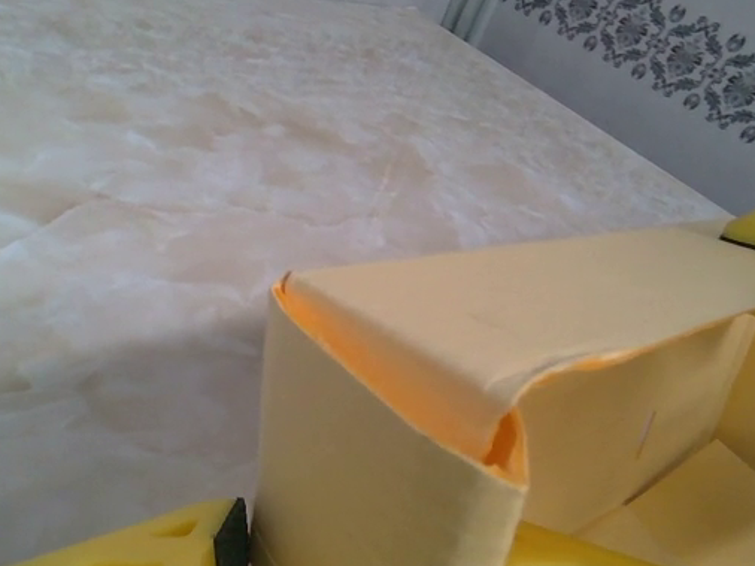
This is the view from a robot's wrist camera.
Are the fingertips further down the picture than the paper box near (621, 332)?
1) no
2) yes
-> 2)
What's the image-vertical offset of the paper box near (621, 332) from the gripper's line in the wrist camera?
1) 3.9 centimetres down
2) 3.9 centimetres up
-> 2)
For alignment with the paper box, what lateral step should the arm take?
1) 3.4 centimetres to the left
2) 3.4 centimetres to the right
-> 2)
